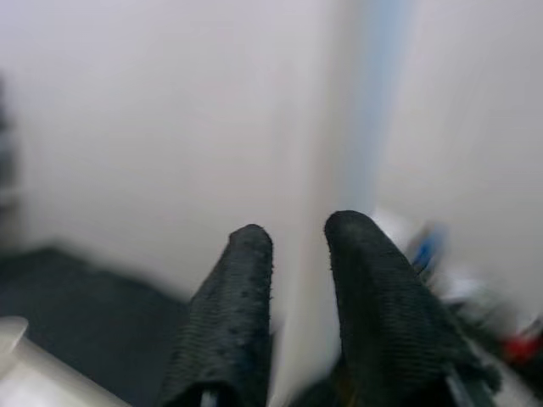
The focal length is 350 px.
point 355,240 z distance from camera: 8 cm
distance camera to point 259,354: 6 cm
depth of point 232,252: 8 cm
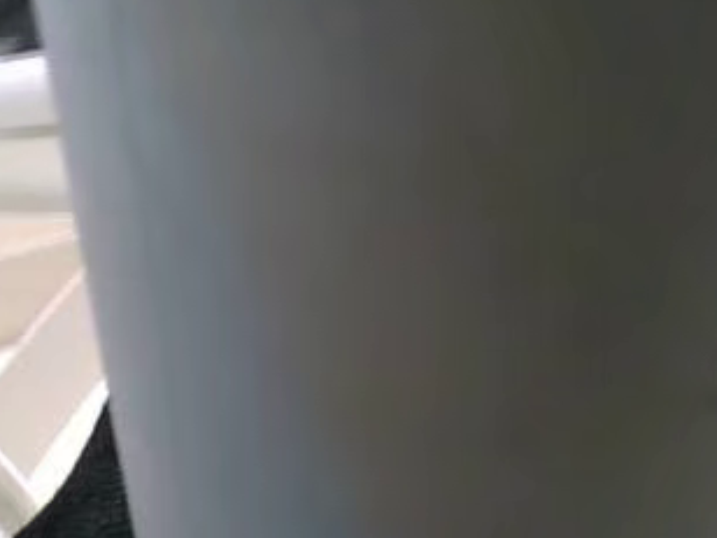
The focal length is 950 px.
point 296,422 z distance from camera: 5 cm
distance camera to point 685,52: 4 cm
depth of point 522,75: 4 cm
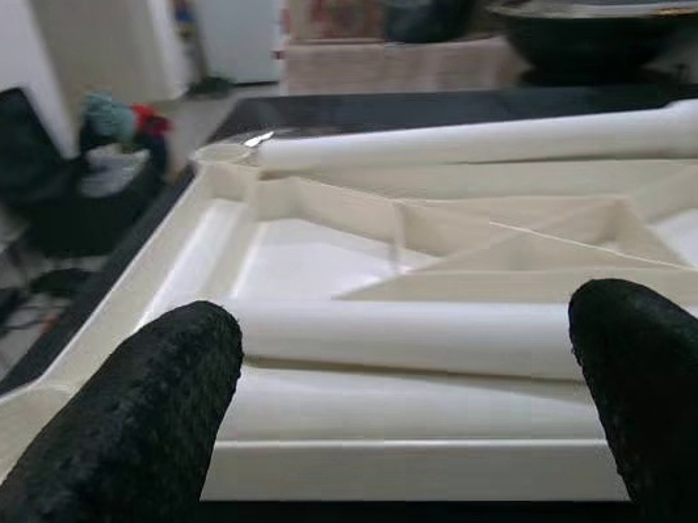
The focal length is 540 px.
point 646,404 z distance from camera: 7 cm
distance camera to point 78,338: 25 cm
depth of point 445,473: 19 cm
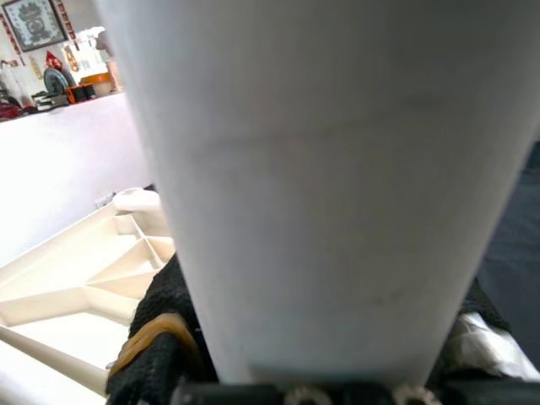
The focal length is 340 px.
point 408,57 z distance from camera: 4 cm
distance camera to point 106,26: 5 cm
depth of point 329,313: 6 cm
